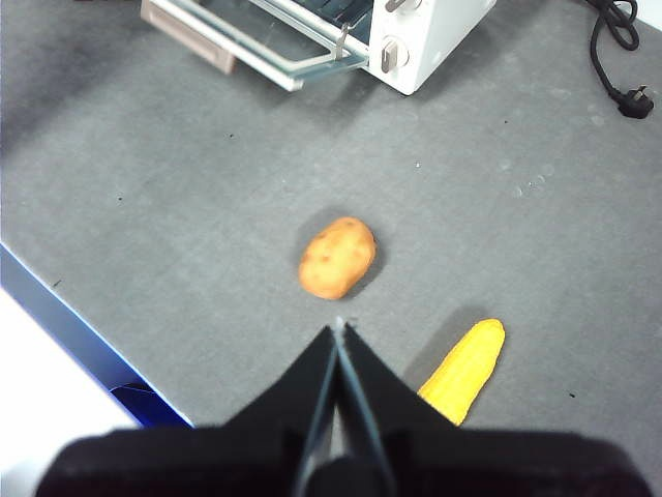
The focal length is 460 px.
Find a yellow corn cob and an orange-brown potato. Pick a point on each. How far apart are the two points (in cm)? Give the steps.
Yellow corn cob: pixel (463, 371), depth ≈ 42.0 cm
Orange-brown potato: pixel (337, 257), depth ≈ 44.7 cm
Difference across the image ≈ 15.2 cm
Depth difference = 44.7 - 42.0 = 2.7 cm
Straight-line distance = √(difference across the image² + depth difference²) = √(15.2² + 2.7²) = 15.4 cm
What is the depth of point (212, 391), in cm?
44.2
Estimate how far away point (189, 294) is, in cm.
47.8
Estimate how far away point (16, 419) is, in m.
0.42
